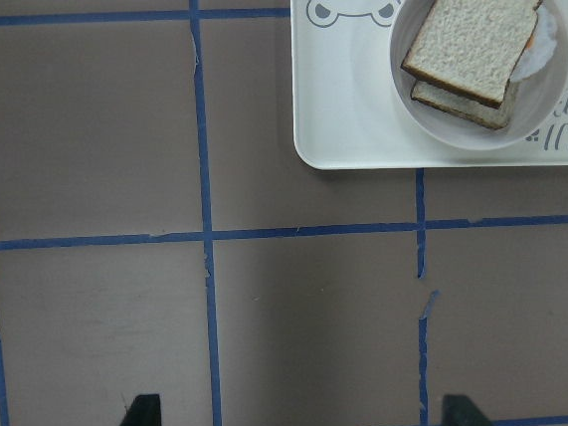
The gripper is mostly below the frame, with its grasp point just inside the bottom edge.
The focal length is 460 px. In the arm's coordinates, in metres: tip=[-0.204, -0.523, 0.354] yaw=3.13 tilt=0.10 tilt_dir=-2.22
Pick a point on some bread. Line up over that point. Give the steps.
Bread: pixel (466, 50)
Where the gripper would land: (257, 282)
Error right in the picture ≈ 0.216 m
Error up in the picture ≈ 0.238 m
Picture right, in the arm's axes = (cos(yaw), sin(yaw)) = (cos(3.13), sin(3.13)) = (-1.000, 0.012)
Picture up, in the arm's axes = (-sin(yaw), cos(yaw)) = (-0.012, -1.000)
Move = error right × picture right + error up × picture up = 0.216 × (-1.000, 0.012) + 0.238 × (-0.012, -1.000) = (-0.219, -0.235) m
Goal = tip + move = (-0.204, -0.523) + (-0.219, -0.235) = (-0.423, -0.758) m
Distance to move = √((-0.219)² + (-0.235)²) = 0.321 m
Already lined up (within 0.02 m)? 0.321 ≥ 0.02, so no
